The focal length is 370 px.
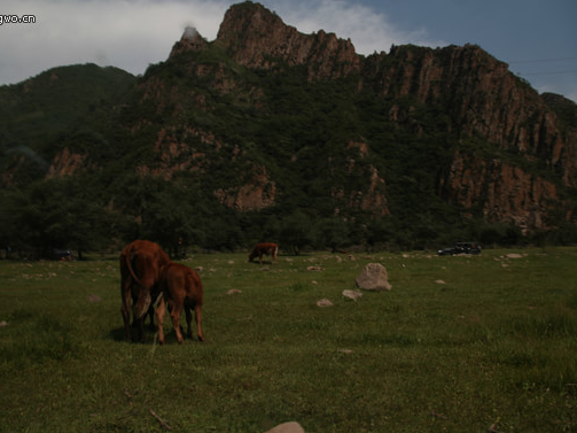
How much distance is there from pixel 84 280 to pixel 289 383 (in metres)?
16.0

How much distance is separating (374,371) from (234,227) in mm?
69408

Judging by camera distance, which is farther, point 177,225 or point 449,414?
point 177,225

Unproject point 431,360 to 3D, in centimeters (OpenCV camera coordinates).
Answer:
(221, 222, 587)

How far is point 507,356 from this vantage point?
572 cm

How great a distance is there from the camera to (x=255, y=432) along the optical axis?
3797 millimetres

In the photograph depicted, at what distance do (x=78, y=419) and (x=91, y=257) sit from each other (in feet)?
141

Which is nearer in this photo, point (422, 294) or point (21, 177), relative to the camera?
point (422, 294)

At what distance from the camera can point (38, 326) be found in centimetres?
764

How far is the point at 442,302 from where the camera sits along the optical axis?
429 inches

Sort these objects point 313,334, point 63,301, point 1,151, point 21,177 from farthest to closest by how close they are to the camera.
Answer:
point 21,177
point 1,151
point 63,301
point 313,334

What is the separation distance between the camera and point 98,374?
5164 millimetres

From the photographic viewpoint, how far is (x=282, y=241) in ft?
161

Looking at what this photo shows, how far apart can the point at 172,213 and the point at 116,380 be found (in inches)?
1431

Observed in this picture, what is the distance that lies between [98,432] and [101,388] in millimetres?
1059

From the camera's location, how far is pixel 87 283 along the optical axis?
1673 cm

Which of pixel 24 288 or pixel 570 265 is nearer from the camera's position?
pixel 24 288

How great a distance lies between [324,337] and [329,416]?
3341mm

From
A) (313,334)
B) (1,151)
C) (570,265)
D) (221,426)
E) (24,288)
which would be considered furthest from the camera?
(1,151)

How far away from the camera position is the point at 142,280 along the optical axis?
732 cm

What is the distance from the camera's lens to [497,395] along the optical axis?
4.60 metres

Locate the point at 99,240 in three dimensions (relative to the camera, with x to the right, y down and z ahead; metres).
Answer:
(-21.55, 2.76, 41.61)

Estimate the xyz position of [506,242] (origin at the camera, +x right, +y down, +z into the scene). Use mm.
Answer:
(41099, 5010, 71957)
